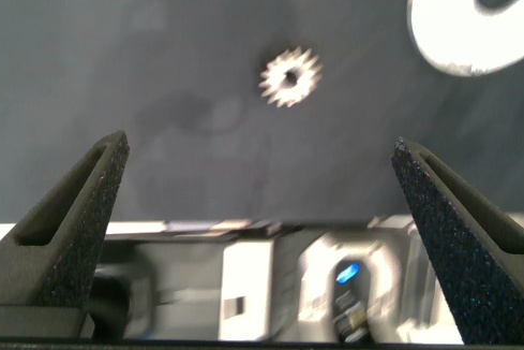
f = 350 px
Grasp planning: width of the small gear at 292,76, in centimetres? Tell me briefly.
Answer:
The small gear at 292,76 measures 4.2 centimetres across.
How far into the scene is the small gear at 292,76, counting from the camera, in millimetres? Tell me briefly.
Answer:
The distance between the lens and the small gear at 292,76 is 264 millimetres.
